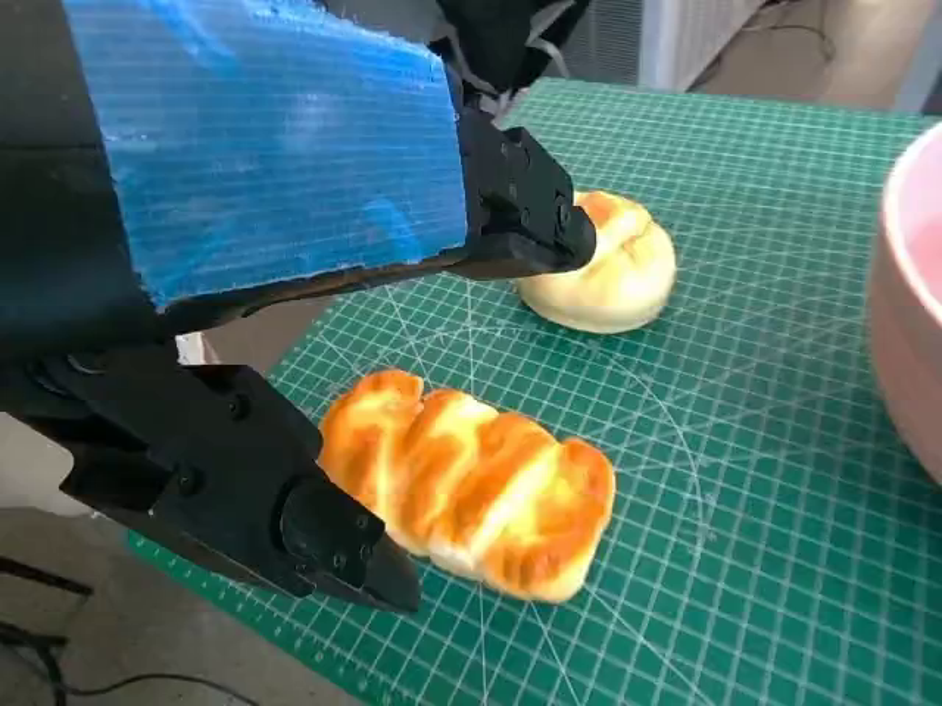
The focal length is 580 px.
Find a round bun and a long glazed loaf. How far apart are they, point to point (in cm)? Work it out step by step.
Round bun: at (604, 271), depth ≈ 25.7 cm
Long glazed loaf: at (468, 483), depth ≈ 19.1 cm
Difference across the image ≈ 10.0 cm
Depth difference = 25.7 - 19.1 = 6.6 cm
Straight-line distance = sqrt(difference across the image^2 + depth difference^2) = sqrt(10.0^2 + 6.6^2) = 12.0 cm
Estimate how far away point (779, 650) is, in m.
0.184
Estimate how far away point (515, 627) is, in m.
0.200
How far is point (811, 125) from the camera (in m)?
0.379
